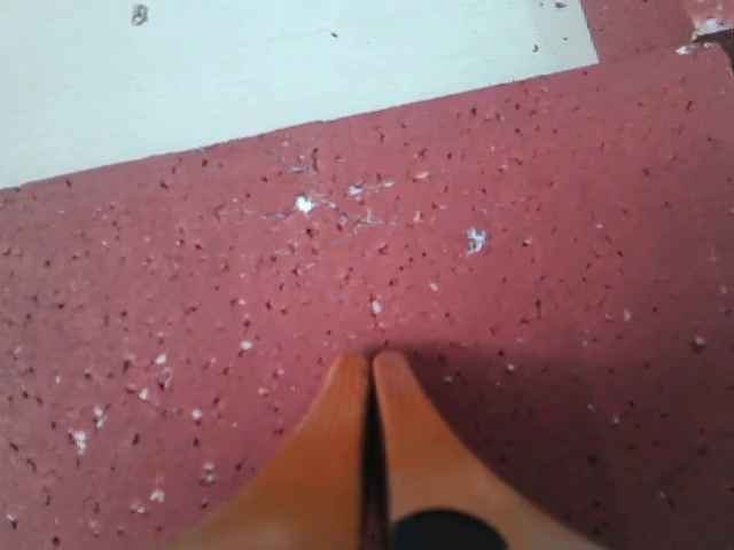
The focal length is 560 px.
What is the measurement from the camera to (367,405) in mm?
95

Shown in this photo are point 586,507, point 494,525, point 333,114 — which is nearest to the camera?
point 494,525

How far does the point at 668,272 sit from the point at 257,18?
14.9 cm

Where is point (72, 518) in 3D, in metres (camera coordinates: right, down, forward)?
(-0.059, 0.055, 0.115)

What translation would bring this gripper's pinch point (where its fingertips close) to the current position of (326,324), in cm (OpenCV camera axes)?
(-1.0, -1.6, 0.2)

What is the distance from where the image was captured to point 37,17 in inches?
7.60

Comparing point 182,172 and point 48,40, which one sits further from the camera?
point 48,40

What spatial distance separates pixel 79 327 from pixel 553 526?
10.4cm

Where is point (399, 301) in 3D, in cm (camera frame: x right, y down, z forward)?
(0.7, 1.1, 12.2)

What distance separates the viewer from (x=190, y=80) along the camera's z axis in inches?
7.37

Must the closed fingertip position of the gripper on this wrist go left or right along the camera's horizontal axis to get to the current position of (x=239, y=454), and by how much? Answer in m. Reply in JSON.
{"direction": "left", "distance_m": 0.028}

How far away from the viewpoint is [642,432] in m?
0.114

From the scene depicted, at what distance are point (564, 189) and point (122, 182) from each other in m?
0.100

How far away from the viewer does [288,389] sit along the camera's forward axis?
0.390ft

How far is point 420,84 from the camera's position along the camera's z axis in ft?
0.612

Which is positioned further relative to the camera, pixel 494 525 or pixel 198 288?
pixel 198 288

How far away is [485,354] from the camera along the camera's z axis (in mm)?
119

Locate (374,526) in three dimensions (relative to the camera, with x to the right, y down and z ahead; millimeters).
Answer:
(2, 53, 108)

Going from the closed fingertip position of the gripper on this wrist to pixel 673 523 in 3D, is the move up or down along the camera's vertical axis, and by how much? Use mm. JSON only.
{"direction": "down", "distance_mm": 21}

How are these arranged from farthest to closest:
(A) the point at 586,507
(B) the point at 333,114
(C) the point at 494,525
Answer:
(B) the point at 333,114 > (A) the point at 586,507 > (C) the point at 494,525

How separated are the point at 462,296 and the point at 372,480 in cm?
4.2

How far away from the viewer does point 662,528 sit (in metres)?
0.110

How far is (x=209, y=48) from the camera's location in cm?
19.0

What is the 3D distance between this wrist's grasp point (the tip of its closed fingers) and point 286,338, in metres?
0.023

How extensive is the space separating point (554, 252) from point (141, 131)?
13.4 centimetres

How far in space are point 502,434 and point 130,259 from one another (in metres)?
0.088

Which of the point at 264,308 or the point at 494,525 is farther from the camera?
the point at 264,308
